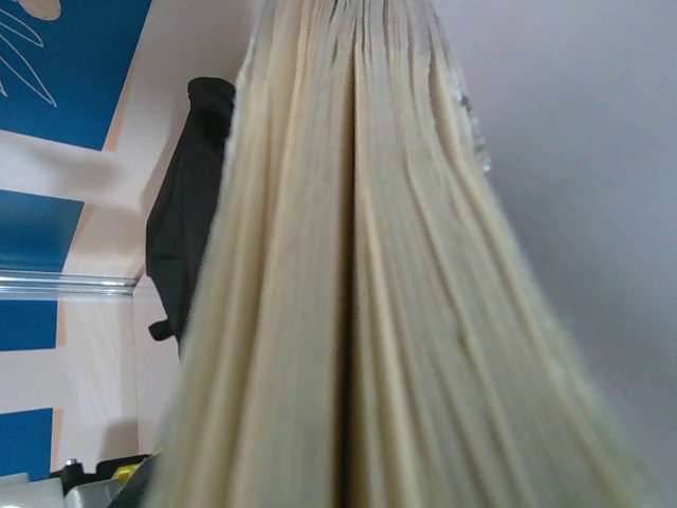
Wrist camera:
From the viewpoint of this photo, the spot at pixel (134, 217) is 0.713 m away.
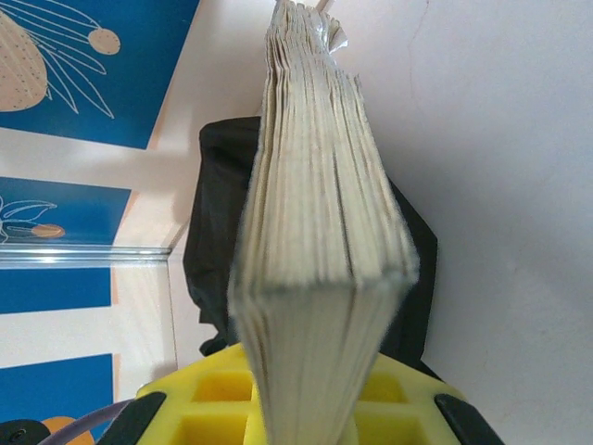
From the viewpoint of this photo, the spot at pixel (395, 125) is 0.332 m away.
